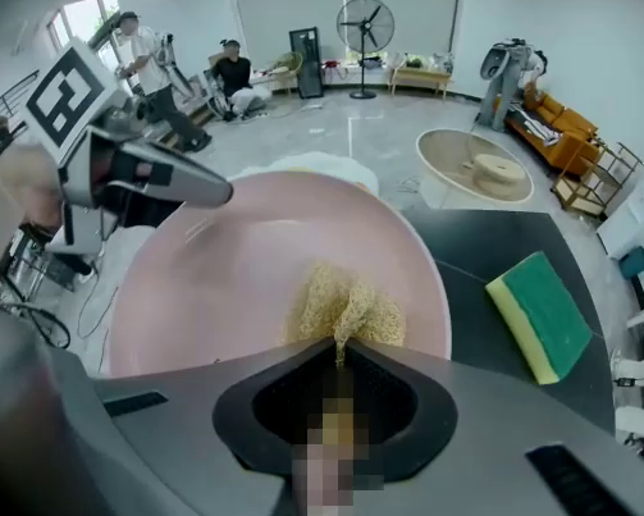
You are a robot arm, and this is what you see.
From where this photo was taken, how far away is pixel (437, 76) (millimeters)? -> 1668 mm
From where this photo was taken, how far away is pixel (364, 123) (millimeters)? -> 1721 mm
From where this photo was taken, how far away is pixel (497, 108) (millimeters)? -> 1338 mm
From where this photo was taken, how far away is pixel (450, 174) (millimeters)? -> 916 mm
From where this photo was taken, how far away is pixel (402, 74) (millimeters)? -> 1791 mm
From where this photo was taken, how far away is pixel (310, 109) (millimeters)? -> 2074 mm
